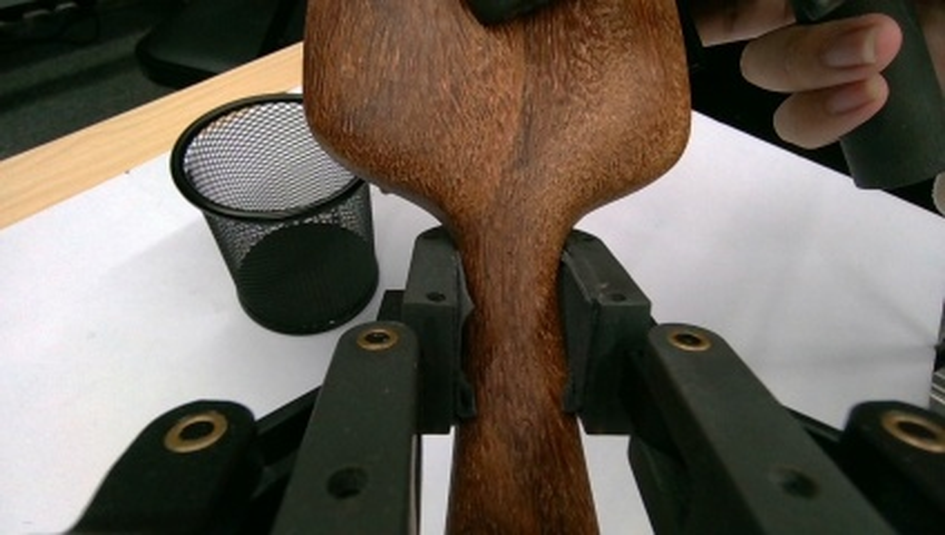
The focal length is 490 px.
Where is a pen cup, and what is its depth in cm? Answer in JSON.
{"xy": [273, 183], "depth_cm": 26.8}
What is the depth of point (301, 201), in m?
0.269
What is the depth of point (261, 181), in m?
0.263
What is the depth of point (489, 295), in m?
0.095
